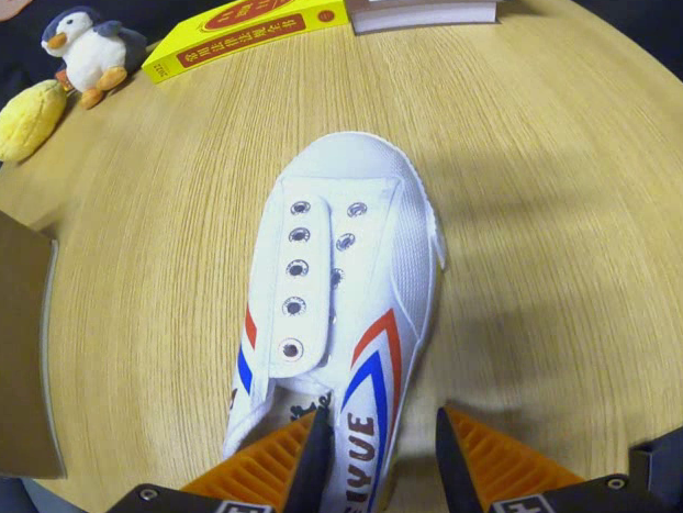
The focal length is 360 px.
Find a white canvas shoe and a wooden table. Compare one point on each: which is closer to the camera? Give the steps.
White canvas shoe: at (342, 267), depth ≈ 14.5 cm
Wooden table: at (593, 223), depth ≈ 18.4 cm
Compare the depths: 14.5 < 18.4
Closer to the camera: white canvas shoe
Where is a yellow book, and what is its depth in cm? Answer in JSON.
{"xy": [247, 25], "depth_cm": 30.2}
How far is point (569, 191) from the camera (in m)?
0.20
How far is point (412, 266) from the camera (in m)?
0.14
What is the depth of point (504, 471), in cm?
9.1
